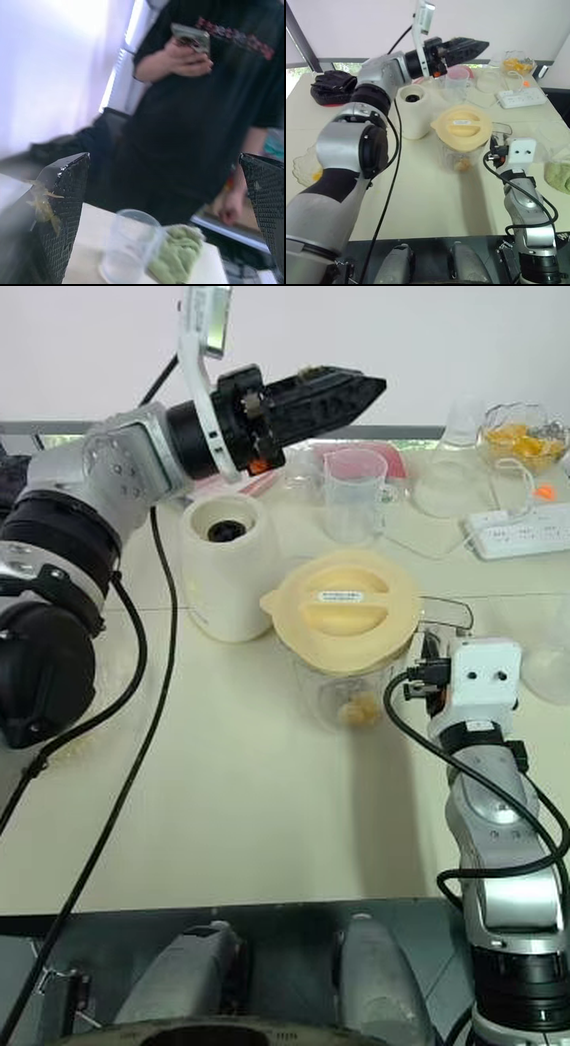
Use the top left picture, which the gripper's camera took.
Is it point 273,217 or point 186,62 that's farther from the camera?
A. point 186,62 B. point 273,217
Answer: A.
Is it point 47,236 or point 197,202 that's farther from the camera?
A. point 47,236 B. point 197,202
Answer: B.
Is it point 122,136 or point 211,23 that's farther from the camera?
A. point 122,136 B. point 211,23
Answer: A.
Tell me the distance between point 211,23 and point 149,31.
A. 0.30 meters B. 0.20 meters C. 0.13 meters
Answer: B.
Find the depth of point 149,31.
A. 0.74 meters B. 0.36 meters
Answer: A.
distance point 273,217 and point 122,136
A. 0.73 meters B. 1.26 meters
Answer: A.
